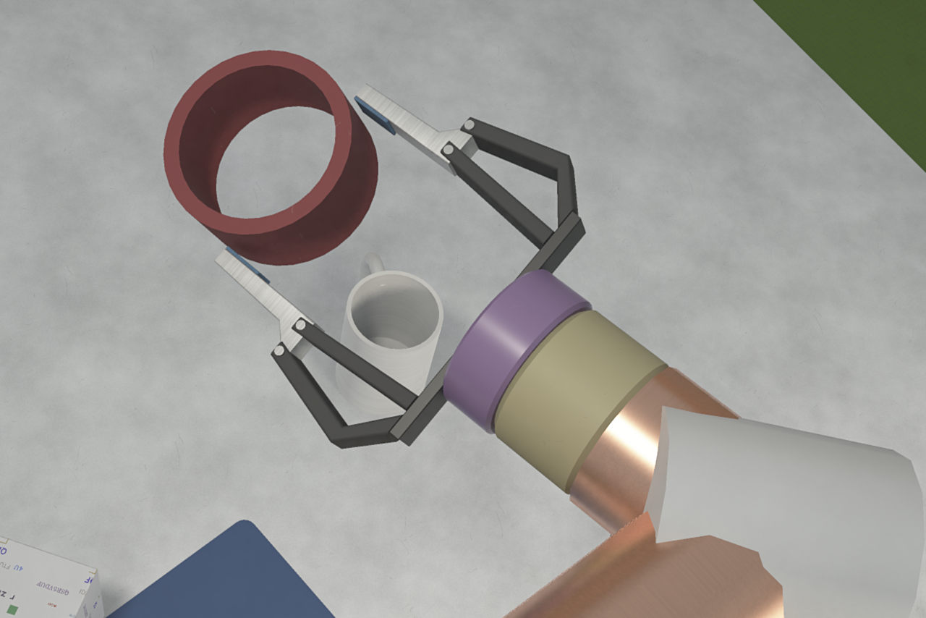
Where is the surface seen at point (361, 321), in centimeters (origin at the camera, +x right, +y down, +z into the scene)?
(-7.2, 0.9, 99.5)

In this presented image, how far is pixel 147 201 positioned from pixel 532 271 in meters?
0.533

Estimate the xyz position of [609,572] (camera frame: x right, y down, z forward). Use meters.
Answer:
(0.054, 0.097, 0.515)

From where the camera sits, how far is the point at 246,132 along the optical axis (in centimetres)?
111.2

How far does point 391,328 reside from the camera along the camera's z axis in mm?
1014

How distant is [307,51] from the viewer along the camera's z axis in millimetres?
1168

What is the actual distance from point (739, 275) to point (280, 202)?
0.368 metres

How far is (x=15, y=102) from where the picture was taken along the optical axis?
3.579 feet

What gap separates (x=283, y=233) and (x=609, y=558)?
219mm

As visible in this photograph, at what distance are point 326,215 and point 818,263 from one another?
605 millimetres

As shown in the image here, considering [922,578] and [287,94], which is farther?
[922,578]

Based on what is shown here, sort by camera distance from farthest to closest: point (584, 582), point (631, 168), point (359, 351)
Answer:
point (631, 168), point (359, 351), point (584, 582)

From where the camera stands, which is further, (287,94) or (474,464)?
(474,464)

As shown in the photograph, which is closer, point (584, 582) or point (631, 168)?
point (584, 582)

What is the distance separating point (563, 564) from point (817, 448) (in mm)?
423

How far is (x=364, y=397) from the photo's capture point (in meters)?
0.978

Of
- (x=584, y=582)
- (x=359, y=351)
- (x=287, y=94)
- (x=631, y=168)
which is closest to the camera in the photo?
(x=584, y=582)

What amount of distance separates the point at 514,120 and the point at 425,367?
29.0 cm

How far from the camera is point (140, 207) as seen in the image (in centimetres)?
105.7

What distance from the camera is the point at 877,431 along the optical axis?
41.58 inches

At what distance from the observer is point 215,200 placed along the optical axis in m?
0.689

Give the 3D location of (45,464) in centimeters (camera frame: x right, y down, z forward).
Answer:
(-28.0, 10.4, 93.4)

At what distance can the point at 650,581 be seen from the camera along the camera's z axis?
20.05 inches
